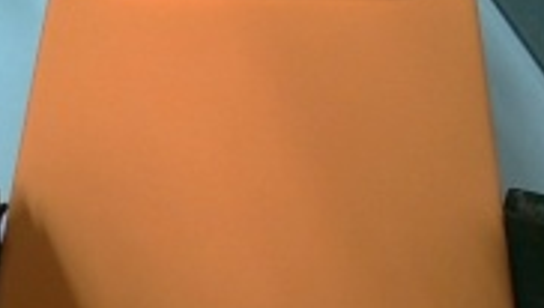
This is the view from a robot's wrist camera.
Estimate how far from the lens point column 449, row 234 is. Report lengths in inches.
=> 3.4
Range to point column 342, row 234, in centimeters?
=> 8.5
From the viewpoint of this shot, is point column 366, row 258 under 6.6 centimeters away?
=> no
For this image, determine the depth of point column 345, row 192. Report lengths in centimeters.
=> 8.7
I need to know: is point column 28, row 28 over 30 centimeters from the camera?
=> no
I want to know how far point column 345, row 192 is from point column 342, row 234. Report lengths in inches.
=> 0.2
